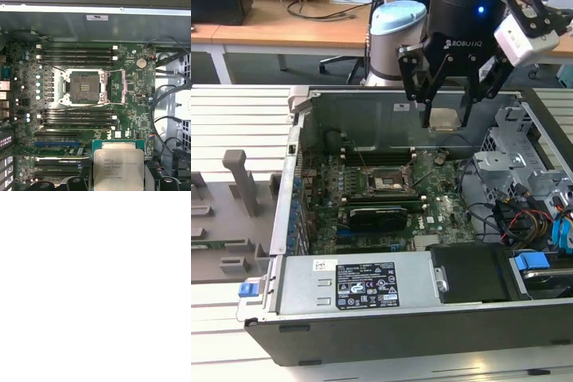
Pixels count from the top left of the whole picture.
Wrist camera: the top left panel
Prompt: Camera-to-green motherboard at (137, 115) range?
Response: approximately 35.7cm

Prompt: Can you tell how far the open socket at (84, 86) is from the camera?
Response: approximately 36.0cm

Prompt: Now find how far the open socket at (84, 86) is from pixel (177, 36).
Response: approximately 19.6cm

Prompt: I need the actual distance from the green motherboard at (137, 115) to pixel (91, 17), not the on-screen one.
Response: approximately 20.8cm

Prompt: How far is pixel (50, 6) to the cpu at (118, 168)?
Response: approximately 19.4cm

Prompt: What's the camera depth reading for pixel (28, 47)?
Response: approximately 36.9cm

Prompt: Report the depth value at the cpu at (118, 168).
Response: approximately 14.3cm

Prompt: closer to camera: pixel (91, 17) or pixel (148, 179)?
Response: pixel (148, 179)

